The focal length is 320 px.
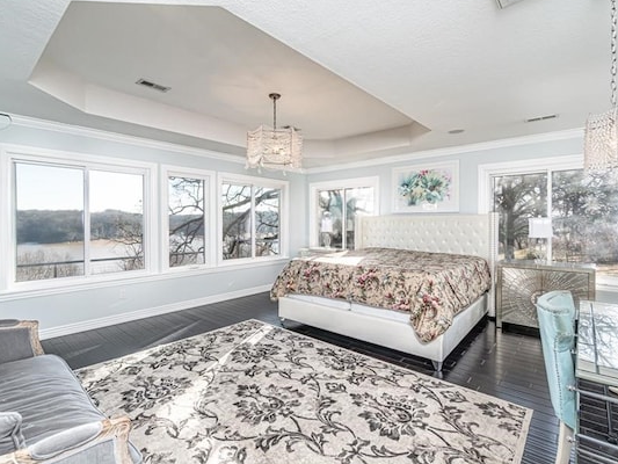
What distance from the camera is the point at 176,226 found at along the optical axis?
4.99 meters

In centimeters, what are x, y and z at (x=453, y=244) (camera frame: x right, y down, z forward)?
(220, 18, 479)

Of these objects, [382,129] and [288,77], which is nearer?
[288,77]

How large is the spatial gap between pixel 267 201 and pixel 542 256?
4634mm

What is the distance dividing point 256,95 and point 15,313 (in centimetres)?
364

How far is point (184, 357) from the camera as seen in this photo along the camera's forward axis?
316 cm

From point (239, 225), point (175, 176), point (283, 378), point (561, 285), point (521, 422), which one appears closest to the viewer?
point (521, 422)

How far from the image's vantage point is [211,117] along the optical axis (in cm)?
447

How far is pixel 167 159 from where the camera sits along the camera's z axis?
4.74 metres

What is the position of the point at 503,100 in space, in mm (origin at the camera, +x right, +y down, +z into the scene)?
(1866, -1262, 3009)

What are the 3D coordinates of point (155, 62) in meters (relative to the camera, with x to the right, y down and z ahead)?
(-1.37, -1.53, 2.83)

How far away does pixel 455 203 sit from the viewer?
4902mm

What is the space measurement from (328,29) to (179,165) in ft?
12.0

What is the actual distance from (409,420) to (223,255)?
414 cm

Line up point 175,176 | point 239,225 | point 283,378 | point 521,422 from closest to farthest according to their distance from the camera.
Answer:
point 521,422, point 283,378, point 175,176, point 239,225

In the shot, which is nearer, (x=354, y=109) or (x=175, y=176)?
(x=354, y=109)

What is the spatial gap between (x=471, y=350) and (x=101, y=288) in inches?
179

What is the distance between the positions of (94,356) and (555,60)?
188 inches

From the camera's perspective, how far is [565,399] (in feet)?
5.00

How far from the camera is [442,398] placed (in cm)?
241

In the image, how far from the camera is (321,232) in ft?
22.4

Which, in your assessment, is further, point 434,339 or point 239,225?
point 239,225

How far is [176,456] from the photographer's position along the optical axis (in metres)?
1.84
